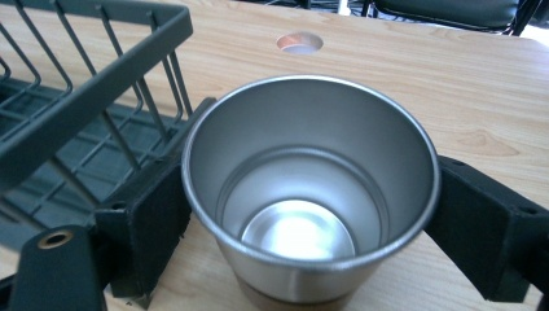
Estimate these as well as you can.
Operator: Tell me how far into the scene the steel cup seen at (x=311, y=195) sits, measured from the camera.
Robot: 136mm
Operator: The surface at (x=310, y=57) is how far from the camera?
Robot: 282mm
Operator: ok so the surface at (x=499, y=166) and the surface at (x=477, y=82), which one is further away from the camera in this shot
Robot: the surface at (x=477, y=82)
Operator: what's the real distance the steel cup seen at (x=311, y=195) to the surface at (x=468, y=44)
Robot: 275mm
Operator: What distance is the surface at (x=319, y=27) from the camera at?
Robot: 325mm
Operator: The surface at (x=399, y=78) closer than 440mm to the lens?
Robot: yes
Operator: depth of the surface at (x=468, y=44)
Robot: 291mm
